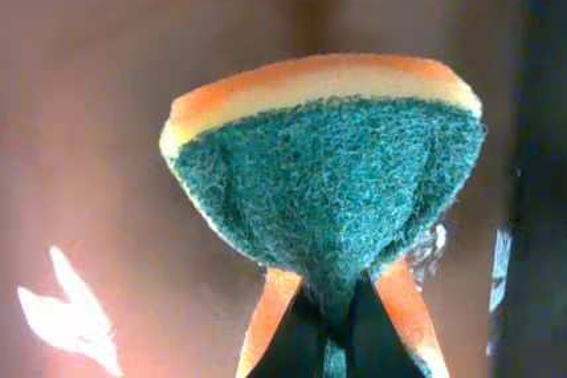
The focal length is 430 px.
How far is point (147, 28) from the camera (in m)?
0.109
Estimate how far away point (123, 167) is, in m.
0.119
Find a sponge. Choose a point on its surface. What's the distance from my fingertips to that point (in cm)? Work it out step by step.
Where the fingertips would meet: pixel (336, 292), depth: about 9.5 cm
Sponge: pixel (319, 147), depth: about 6.8 cm
Ahead = object depth - fingertip depth = 6.8 - 9.5 = -2.7 cm
Right of the fingertips: about -0.2 cm
Down from the fingertips: about -3.3 cm
Straight-line distance = sqrt(ahead^2 + right^2 + down^2) = sqrt((-2.7)^2 + (-0.2)^2 + (-3.3)^2) = 4.3 cm
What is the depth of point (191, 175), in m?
0.069
